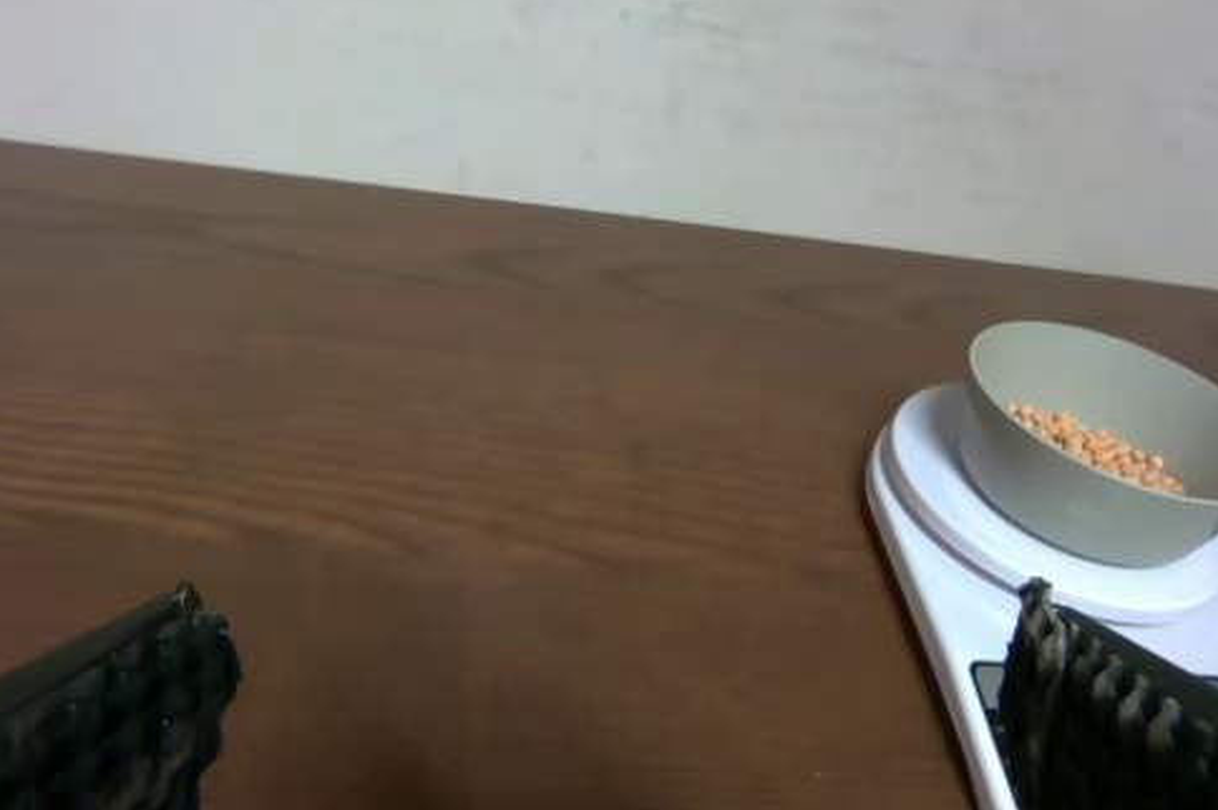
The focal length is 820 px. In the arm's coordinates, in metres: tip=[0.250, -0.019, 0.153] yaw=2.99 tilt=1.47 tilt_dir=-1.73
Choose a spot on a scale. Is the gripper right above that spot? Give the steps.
Scale: at (1181, 607)
Going straight down, the gripper lands: below the image
Offset right in the image ~ 0.228 m
Offset up in the image ~ 0.146 m
Image right, in the arm's axes = (cos(yaw), sin(yaw)) = (cos(2.99), sin(2.99)) = (-0.989, 0.151)
Image up, in the arm's axes = (-sin(yaw), cos(yaw)) = (-0.151, -0.989)
Move = offset right * image right + offset up * image up = 0.228 * (-0.989, 0.151) + 0.146 * (-0.151, -0.989) = (-0.248, -0.110) m
New position = tip + move = (0.250, -0.019) + (-0.248, -0.110) = (0.002, -0.129) m
Length of the move = sqrt((-0.248)**2 + (-0.110)**2) = 0.271 m
Lined up (within 0.02 m)? 0.271 >= 0.02, so no
